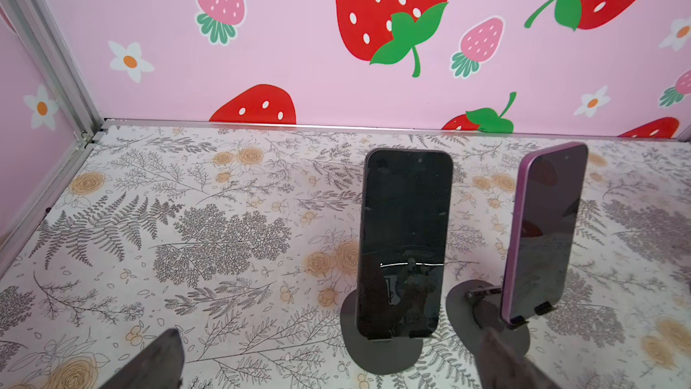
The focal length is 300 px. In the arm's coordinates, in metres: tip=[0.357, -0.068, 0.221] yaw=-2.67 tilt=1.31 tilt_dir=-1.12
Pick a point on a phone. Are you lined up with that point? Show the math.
Phone: at (404, 245)
Where the gripper would land if it went straight down: below the image
Offset right in the image ≈ 0.068 m
Offset up in the image ≈ 0.107 m
Image right, in the arm's axes = (cos(yaw), sin(yaw)) = (cos(-2.67), sin(-2.67)) = (-0.891, -0.454)
Image up, in the arm's axes = (-sin(yaw), cos(yaw)) = (0.454, -0.891)
Move = offset right · image right + offset up · image up = 0.068 · (-0.891, -0.454) + 0.107 · (0.454, -0.891) = (-0.012, -0.126) m
Goal = tip + move = (0.357, -0.068) + (-0.012, -0.126) = (0.345, -0.194) m
Distance to move = √((-0.012)² + (-0.126)²) = 0.127 m
Lined up (within 0.02 m)? 0.127 ≥ 0.02, so no
